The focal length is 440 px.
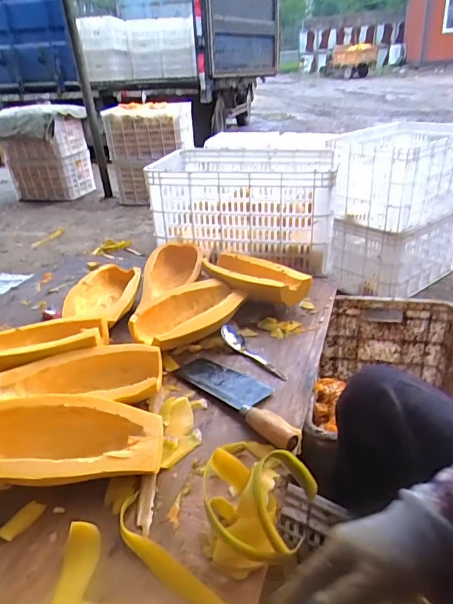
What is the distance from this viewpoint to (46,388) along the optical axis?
699 millimetres

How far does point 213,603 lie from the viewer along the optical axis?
1.476ft

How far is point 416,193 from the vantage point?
1.47 m

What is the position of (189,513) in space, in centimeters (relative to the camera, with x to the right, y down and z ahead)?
(-4.5, 25.7, 54.1)

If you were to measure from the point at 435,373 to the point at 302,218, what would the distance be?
1.865 feet

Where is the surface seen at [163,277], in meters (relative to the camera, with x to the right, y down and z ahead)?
(-0.152, -0.060, 1.067)

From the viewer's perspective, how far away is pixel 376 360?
1.27 m

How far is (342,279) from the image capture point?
5.882ft

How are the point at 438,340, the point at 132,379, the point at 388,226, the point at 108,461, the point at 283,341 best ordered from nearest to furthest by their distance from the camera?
the point at 108,461 → the point at 132,379 → the point at 283,341 → the point at 438,340 → the point at 388,226

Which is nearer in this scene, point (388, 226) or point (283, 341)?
point (283, 341)

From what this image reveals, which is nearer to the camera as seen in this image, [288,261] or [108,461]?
[108,461]

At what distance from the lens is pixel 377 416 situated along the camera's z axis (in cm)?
51.4

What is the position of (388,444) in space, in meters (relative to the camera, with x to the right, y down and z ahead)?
(0.180, 0.158, 0.493)

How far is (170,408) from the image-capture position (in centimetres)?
70.1

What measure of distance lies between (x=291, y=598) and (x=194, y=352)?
49.9cm

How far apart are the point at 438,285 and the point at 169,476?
5.146 feet

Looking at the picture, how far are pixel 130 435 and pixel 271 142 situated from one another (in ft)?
5.52

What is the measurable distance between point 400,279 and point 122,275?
1066mm

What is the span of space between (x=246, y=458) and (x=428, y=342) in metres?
0.79

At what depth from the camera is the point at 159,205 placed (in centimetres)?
128.5

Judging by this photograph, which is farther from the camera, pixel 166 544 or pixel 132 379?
pixel 132 379

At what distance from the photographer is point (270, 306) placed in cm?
94.0

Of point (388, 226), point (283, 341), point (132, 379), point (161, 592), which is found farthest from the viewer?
point (388, 226)
